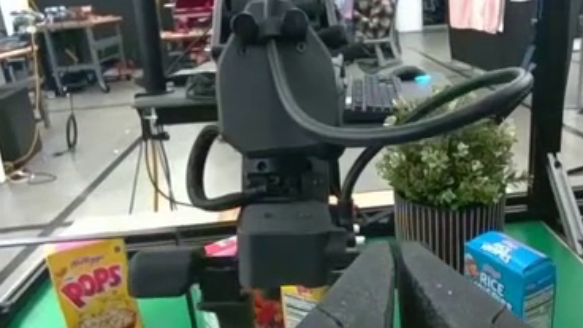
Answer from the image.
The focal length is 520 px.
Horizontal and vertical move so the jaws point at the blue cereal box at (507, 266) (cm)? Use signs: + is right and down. 12.4, 16.6
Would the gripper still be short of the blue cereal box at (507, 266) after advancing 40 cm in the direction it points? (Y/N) N
